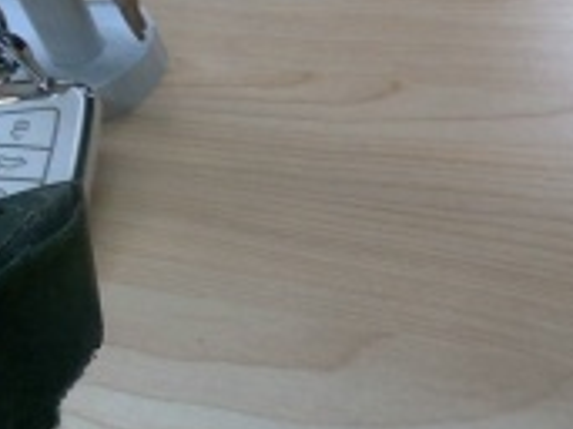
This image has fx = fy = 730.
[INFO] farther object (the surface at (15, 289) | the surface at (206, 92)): the surface at (206, 92)
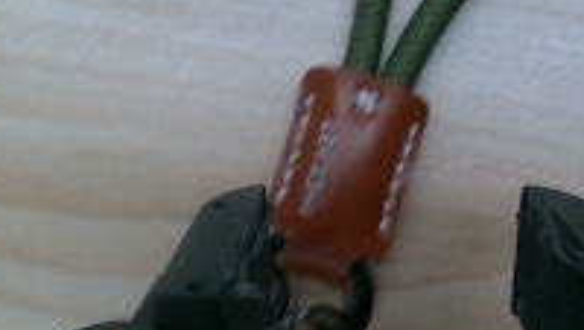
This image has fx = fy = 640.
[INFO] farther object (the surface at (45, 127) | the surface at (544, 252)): the surface at (45, 127)
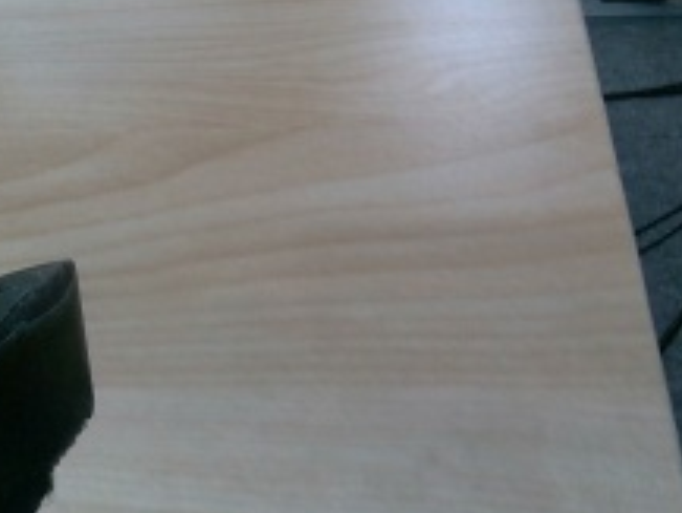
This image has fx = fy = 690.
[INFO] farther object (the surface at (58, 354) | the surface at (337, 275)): the surface at (337, 275)
